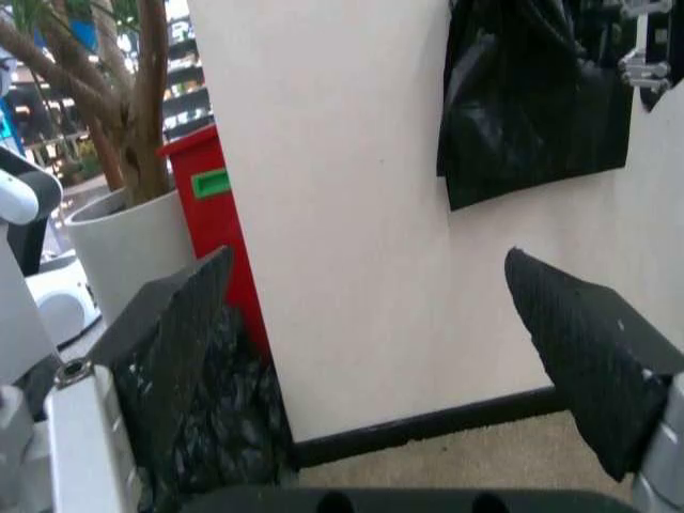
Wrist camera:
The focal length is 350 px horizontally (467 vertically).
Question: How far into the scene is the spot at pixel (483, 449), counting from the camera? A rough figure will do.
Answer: Maybe 0.74 m.

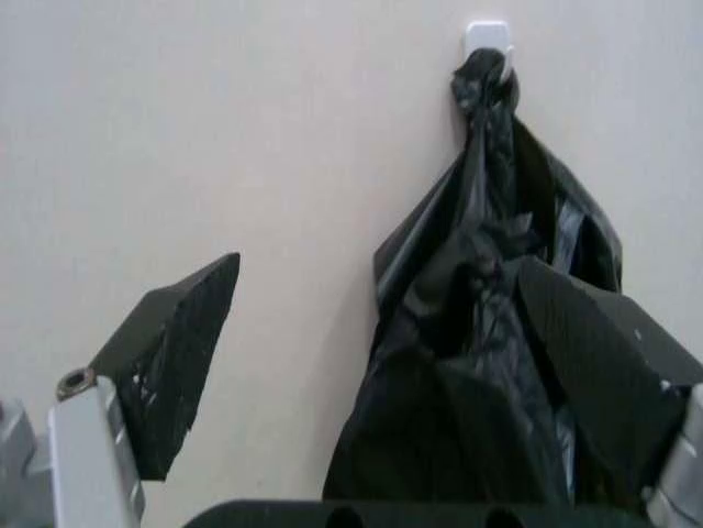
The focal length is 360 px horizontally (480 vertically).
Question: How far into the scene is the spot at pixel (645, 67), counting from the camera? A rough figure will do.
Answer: Maybe 0.41 m.

